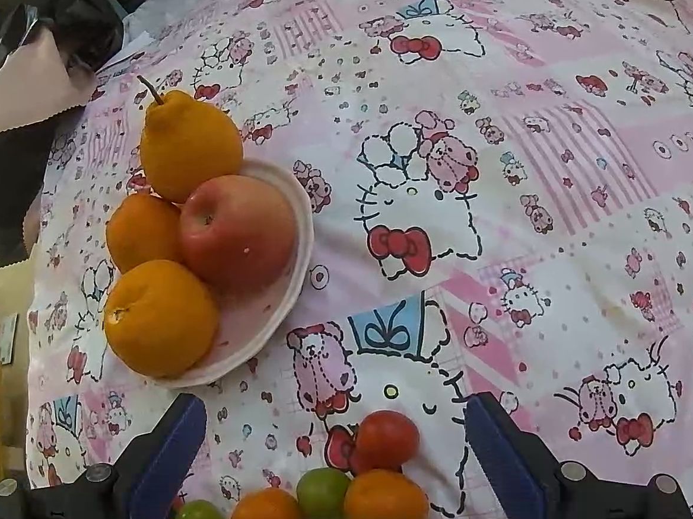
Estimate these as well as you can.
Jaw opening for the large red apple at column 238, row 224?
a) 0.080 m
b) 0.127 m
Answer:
a) 0.080 m
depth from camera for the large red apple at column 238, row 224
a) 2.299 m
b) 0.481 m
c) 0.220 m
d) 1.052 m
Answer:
c) 0.220 m
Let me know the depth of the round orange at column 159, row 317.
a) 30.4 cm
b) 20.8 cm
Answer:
b) 20.8 cm
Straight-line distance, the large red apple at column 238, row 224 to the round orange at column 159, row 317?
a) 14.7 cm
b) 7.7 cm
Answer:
b) 7.7 cm
